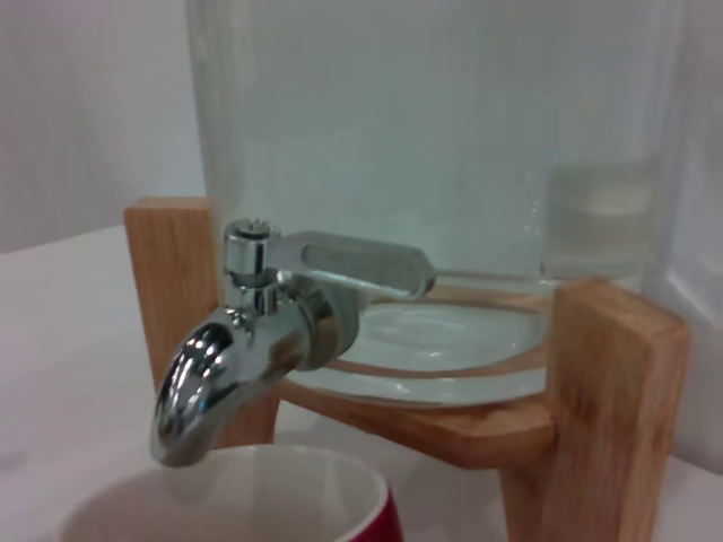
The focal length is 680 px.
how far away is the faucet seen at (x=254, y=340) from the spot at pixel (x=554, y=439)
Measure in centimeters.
about 9.2 cm
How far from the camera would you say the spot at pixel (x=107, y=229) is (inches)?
about 27.3 in
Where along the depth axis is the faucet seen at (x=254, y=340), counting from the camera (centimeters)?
about 17.6 cm
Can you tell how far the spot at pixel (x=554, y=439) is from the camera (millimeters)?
about 200 mm
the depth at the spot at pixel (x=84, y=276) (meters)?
about 0.580 m
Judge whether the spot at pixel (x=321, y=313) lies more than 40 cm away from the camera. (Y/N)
N
